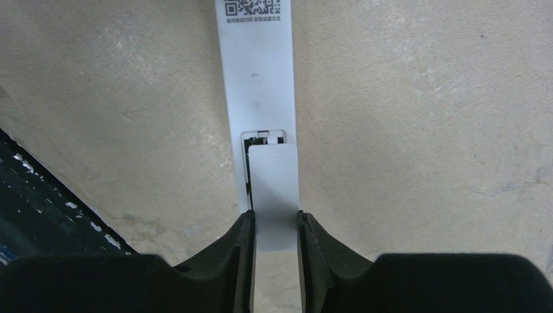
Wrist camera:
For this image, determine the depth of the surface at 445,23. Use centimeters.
15.3 cm

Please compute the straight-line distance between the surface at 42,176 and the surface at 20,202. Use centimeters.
2.5 cm

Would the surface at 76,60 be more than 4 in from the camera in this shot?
Yes

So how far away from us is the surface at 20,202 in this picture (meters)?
0.180 m

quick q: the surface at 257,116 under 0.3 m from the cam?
Yes

